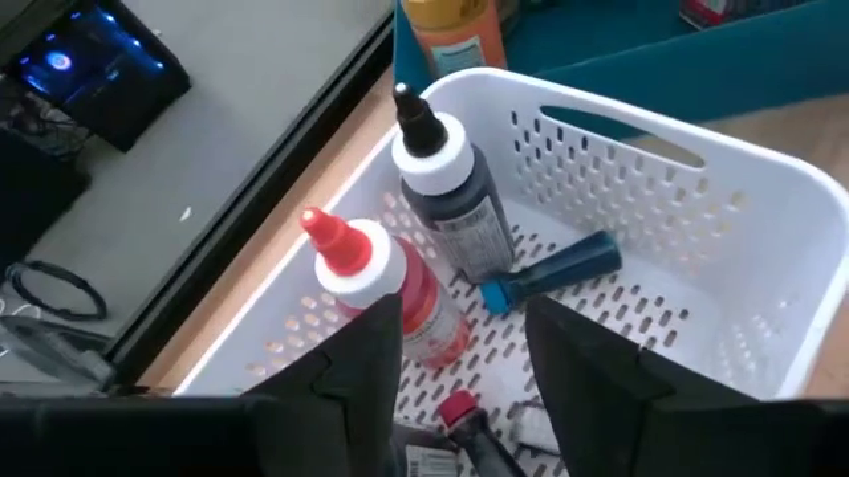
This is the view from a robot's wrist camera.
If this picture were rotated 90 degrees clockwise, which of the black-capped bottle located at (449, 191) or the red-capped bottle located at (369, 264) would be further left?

the red-capped bottle

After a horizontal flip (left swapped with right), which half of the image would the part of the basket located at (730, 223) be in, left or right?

left

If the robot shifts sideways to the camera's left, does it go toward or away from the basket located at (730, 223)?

away from

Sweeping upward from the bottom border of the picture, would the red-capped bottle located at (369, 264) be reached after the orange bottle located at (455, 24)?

no

